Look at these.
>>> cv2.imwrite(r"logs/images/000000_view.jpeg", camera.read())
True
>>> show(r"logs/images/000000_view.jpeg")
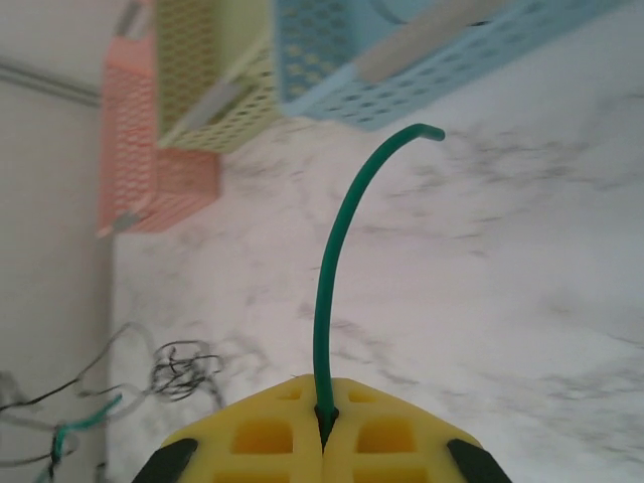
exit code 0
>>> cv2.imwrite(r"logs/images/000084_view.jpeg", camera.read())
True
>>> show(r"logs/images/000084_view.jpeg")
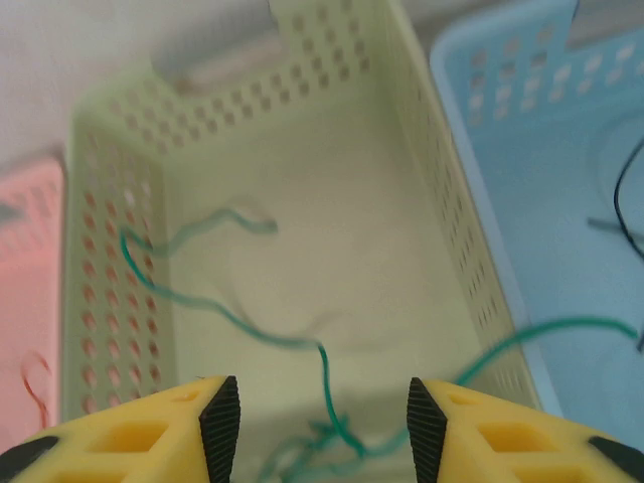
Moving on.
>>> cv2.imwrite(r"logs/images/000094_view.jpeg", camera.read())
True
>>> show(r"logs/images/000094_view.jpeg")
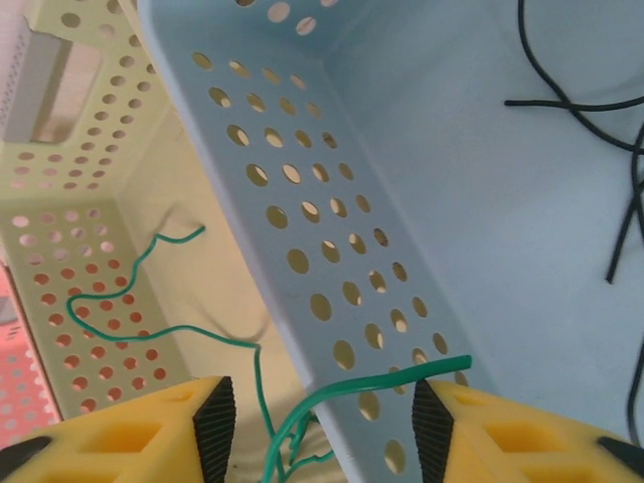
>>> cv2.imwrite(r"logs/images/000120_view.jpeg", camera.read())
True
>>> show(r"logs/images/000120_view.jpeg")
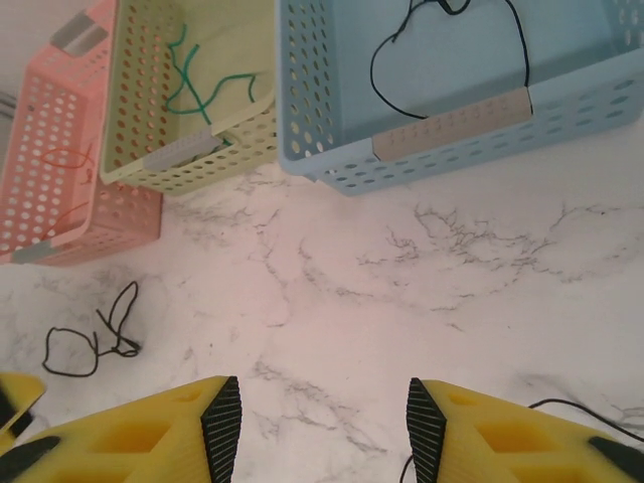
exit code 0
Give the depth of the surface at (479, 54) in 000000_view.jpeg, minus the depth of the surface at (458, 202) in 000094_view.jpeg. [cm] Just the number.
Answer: 6.7
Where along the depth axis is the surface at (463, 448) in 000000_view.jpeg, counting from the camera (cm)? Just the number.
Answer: 6.2
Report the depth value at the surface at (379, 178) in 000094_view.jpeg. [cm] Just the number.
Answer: 16.6
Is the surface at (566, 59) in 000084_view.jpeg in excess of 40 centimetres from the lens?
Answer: nope
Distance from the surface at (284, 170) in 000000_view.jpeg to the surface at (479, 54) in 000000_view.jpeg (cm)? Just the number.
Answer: 20.9
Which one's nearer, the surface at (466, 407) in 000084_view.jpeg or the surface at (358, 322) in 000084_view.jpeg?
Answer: surface at (466, 407) in 000084_view.jpeg
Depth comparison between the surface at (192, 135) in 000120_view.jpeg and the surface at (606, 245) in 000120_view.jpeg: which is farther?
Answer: surface at (192, 135) in 000120_view.jpeg
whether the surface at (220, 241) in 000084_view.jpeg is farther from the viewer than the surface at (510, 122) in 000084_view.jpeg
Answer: yep
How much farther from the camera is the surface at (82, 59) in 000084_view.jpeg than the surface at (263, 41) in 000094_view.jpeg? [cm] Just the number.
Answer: 9.3
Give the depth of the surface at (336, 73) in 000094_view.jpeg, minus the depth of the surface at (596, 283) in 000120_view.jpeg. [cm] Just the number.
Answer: -5.0
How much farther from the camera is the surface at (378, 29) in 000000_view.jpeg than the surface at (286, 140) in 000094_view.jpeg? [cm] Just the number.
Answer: 16.1
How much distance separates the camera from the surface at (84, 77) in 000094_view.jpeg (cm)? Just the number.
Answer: 21.5
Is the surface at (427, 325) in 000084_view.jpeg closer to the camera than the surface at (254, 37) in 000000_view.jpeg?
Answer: yep
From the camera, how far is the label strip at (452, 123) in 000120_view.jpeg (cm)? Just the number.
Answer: 20.0
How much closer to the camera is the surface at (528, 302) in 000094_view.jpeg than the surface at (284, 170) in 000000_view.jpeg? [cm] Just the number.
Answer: 24.3
